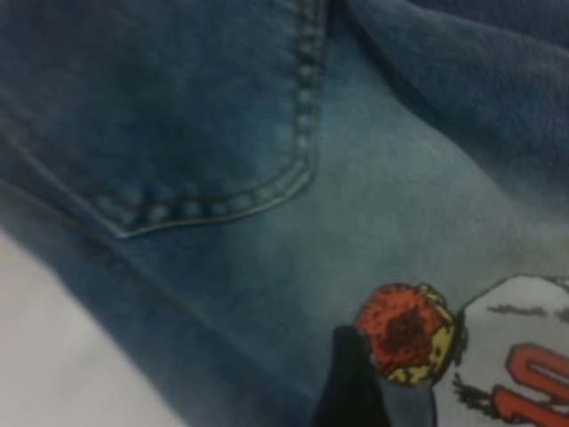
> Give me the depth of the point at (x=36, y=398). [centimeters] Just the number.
18.2
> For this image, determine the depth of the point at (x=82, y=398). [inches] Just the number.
7.1
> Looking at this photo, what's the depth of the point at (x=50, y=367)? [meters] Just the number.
0.185
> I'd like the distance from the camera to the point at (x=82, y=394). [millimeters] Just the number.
179
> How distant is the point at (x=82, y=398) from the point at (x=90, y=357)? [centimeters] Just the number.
1.3
